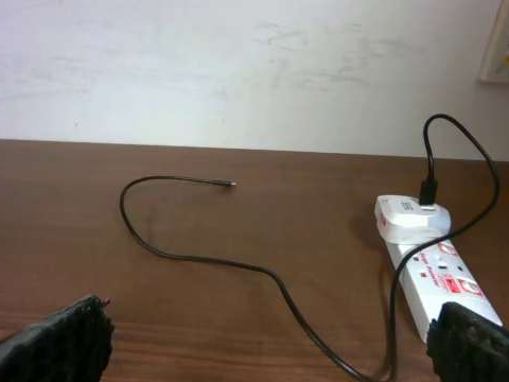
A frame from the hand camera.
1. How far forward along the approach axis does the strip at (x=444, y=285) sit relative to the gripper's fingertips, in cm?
17.6 cm along the approach axis.
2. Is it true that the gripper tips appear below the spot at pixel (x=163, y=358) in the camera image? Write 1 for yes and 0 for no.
0.
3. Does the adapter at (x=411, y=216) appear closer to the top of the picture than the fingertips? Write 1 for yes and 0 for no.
1.
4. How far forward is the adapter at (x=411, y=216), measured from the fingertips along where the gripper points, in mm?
About 241 mm.
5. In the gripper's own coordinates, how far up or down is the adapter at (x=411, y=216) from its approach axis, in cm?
Move 10.2 cm down.
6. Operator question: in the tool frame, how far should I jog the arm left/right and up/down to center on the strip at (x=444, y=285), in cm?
It's 15.4 cm right and 13.7 cm down.
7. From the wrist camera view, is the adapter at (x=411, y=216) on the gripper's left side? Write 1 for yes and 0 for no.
0
